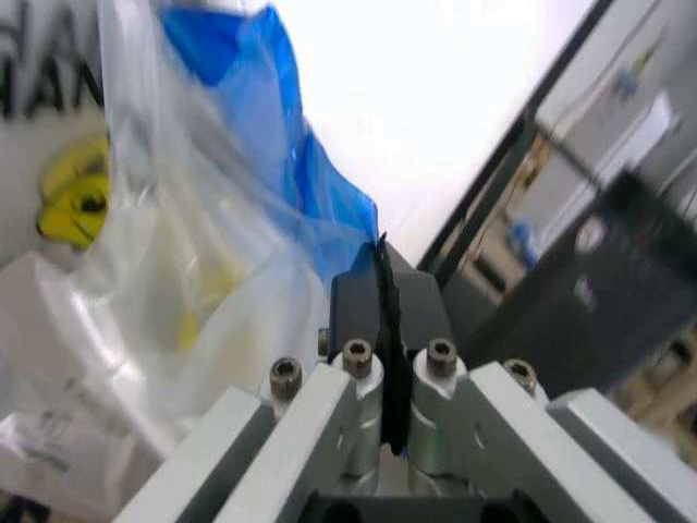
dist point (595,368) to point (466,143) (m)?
Close to 0.367 m.
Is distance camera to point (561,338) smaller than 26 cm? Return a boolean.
false
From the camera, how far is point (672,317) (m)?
Estimated at 0.546 m.
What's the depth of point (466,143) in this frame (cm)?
It's 51.7 cm away.
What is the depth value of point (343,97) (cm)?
Around 36.2 cm.
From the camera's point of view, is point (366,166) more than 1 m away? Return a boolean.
false
